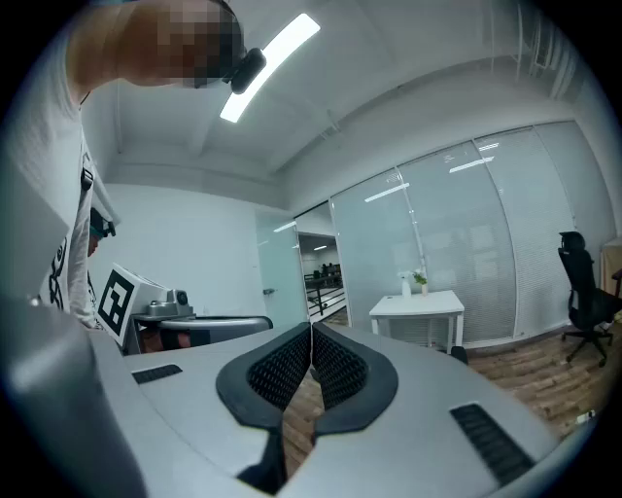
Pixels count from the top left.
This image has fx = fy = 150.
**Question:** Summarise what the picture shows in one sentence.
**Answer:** The picture shows a room with a white table, a black office chair and glass panels, seen past the jaws of a gripper.

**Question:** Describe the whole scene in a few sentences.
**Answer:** A fisheye view shows a bright office-like room with a wooden floor, white walls and frosted glass panels. A white table with a green plant on it stands near the panels, and a black office chair is at the right. Grey gripper jaws with black textured pads fill the foreground, and part of a person is visible at the left.

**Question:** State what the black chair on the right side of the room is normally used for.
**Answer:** It is normally used for sitting on, such as when working at a desk.

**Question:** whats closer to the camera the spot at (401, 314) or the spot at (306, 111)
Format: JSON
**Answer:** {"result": "spot at (401, 314)"}

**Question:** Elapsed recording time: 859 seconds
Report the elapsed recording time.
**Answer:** The elapsed recording time is 859 seconds.

